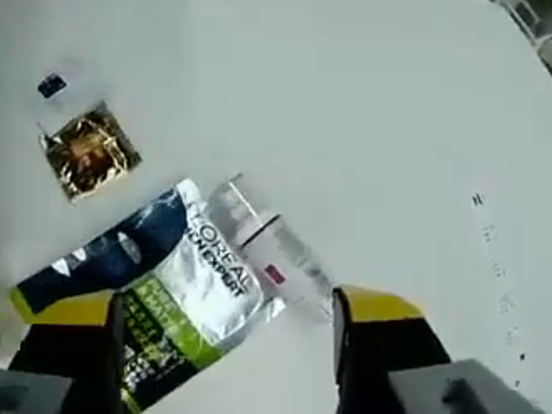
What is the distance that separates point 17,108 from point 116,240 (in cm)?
14.3

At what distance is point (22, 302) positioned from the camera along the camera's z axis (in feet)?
0.606

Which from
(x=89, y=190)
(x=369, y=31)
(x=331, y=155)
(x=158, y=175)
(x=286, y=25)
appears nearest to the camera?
(x=89, y=190)

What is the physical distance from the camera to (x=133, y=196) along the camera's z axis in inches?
9.39

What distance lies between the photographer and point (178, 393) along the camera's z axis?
204 mm

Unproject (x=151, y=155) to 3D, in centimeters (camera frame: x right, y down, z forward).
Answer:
(-9.4, -3.8, 25.4)

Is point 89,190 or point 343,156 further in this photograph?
point 343,156

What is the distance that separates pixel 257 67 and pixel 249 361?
0.257 meters

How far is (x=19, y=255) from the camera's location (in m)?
0.195

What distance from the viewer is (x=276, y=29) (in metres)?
0.349

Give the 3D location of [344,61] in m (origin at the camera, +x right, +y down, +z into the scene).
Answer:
(0.080, -0.158, 0.365)

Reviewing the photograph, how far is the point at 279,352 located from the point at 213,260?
0.266 ft

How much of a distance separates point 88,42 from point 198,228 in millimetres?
204

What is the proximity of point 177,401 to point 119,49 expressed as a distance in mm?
294

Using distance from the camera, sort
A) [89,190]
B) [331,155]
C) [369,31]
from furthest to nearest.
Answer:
1. [369,31]
2. [331,155]
3. [89,190]

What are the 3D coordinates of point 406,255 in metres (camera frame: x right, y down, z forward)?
(0.116, 0.047, 0.299)

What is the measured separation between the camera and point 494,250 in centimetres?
34.2

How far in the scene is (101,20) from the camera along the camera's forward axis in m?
0.280

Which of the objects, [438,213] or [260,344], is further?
[438,213]

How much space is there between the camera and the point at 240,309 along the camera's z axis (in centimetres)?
23.7

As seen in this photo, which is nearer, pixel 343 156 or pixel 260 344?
pixel 260 344

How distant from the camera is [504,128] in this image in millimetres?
438

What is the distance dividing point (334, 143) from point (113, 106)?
19.6cm
